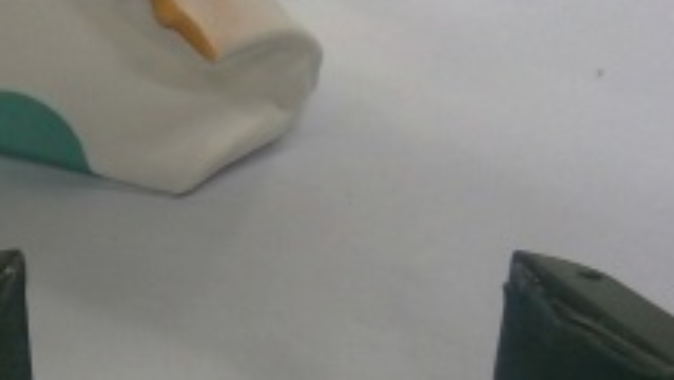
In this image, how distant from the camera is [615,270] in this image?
180 mm

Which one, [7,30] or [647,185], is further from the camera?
[647,185]

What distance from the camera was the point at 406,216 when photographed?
0.184 m

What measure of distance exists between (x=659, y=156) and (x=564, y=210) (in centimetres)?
3.7

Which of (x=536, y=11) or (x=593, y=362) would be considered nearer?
(x=593, y=362)

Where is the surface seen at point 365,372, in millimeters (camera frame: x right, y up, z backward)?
(6, -40, -152)

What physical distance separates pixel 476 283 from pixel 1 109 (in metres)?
0.128

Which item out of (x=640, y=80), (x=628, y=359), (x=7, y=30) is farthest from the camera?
(x=640, y=80)

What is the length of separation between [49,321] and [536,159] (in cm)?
13.6

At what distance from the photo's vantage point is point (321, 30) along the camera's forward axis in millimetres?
234

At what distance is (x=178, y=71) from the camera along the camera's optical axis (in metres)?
0.169

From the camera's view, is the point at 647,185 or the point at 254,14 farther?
the point at 647,185

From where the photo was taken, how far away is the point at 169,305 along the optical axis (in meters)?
0.156

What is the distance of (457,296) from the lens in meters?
0.169

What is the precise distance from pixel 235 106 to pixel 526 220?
0.262 feet

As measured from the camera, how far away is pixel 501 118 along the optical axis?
21.4 centimetres

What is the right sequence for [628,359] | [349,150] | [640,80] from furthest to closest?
[640,80]
[349,150]
[628,359]

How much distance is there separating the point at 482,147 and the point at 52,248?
0.121 meters

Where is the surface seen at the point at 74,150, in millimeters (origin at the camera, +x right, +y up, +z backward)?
(-69, 11, -173)

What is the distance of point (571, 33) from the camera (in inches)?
9.65

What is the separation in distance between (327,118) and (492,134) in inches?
1.82

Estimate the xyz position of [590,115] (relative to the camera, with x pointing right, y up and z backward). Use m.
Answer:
(0.071, 0.021, -0.218)

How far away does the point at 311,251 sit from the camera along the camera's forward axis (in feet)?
0.565
